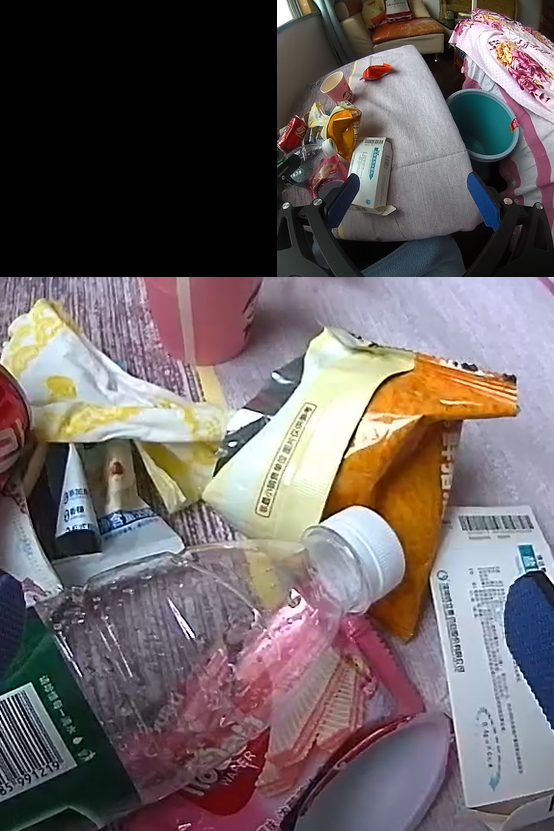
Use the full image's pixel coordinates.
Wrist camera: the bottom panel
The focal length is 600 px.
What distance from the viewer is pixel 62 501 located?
0.218 meters

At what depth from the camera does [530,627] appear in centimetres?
10.6

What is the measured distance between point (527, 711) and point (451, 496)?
11.2cm

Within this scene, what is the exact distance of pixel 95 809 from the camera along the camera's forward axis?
5.54 inches

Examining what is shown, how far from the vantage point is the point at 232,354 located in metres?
0.302

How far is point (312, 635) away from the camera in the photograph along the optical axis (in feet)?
0.617

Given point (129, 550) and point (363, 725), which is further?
point (129, 550)

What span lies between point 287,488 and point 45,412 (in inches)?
4.06

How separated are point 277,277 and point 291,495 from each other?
0.654ft

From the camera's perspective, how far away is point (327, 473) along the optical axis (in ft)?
0.646

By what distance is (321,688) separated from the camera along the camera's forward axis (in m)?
0.186

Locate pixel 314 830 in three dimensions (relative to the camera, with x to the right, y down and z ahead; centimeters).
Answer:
(1.2, 9.2, 18.0)

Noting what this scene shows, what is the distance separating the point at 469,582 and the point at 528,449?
0.344 feet

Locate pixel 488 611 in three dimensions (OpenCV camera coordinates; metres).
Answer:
(0.082, 0.025, 0.224)

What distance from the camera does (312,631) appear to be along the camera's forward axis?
7.43 inches

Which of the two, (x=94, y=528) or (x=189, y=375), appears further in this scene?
(x=189, y=375)

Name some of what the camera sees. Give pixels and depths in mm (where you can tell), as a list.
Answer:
- clear plastic bottle (164,656)
- table (473,290): 352 mm
- yellow-orange snack bag (376,444): 195 mm
- pink wafer wrapper (280,753): 173 mm
- grey lid (371,801): 192 mm
- white medicine box (502,656)

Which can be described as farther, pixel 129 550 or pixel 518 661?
pixel 129 550
